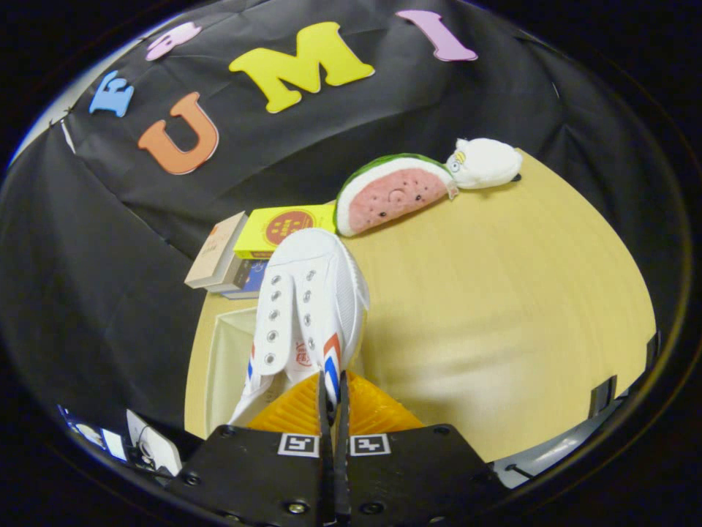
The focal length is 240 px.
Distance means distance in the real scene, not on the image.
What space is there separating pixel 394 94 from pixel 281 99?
0.34 meters

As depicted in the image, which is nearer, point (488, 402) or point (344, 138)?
point (488, 402)

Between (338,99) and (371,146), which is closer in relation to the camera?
(338,99)

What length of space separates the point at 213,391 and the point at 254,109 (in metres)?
0.82

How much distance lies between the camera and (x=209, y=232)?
2.758 feet

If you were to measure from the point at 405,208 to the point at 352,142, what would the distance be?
1.127ft

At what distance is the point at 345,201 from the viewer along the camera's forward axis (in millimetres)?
503

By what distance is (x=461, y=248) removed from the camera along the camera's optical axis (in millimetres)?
426

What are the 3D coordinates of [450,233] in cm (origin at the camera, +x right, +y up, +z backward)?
(20.8, 7.3, -46.1)

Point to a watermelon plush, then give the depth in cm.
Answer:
[393,195], 47.4 cm

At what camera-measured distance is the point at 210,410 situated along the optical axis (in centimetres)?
22.5

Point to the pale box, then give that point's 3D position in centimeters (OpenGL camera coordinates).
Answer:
[228,358], at (-19.8, -17.6, -31.6)

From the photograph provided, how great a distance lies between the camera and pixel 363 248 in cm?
53.7

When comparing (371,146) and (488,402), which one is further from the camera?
(371,146)

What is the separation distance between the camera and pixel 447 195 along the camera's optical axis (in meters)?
0.53

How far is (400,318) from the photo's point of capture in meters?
0.39

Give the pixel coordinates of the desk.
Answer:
(510, 307)

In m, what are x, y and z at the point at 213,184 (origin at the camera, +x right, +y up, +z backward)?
(-0.492, 0.331, -0.704)

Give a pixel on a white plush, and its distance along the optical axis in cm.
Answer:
(486, 162), 41.3 cm

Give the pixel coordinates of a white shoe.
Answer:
(305, 315)

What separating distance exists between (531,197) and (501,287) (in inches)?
11.71

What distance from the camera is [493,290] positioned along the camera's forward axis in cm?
34.2
